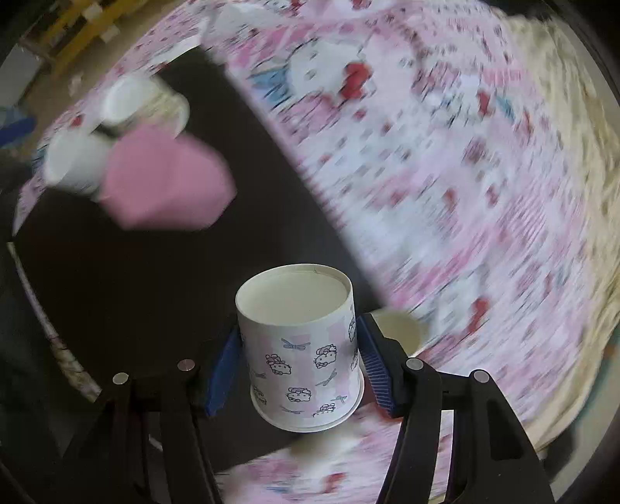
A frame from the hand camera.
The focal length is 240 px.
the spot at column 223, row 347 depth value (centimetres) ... 8
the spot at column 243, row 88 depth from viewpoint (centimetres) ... 19
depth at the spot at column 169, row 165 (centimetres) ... 10
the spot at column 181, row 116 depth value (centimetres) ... 19
